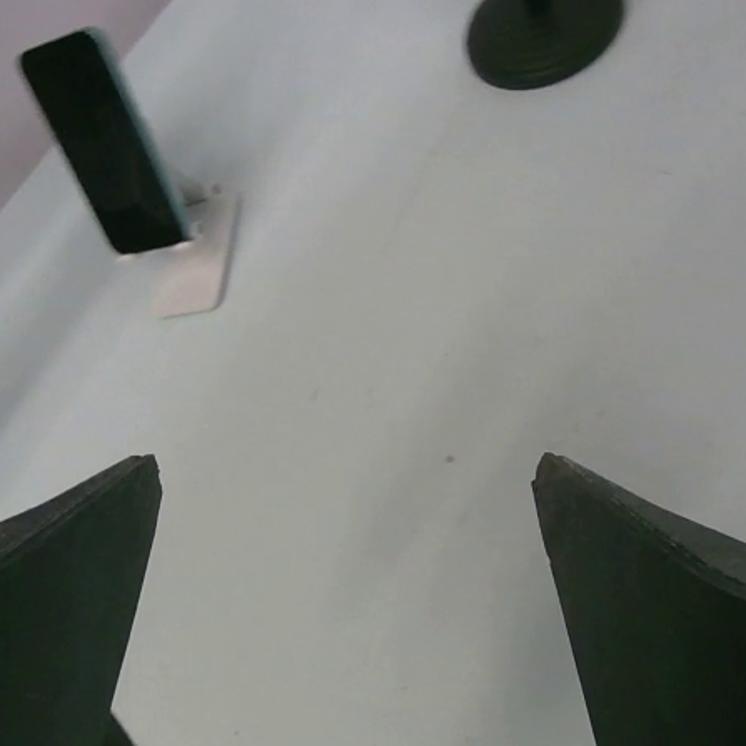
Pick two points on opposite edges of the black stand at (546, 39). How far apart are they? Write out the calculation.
Real span ~ 10.4 cm
Opposite edges: (468, 39), (613, 39)
Span in the image = 613 - 468 = 145 px
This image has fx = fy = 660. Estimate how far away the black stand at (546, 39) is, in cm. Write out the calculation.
Distance from the camera = focal length * real span / span in the image = 660 * 10.4 / 145 = 47.3 cm
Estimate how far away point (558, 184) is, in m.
0.415
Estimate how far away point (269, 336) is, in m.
0.467
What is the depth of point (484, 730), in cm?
31.3
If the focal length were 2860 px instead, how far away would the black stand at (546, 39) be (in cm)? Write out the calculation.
Distance from the camera = focal length * real span / span in the image = 2860 * 10.4 / 145 = 205.1 cm
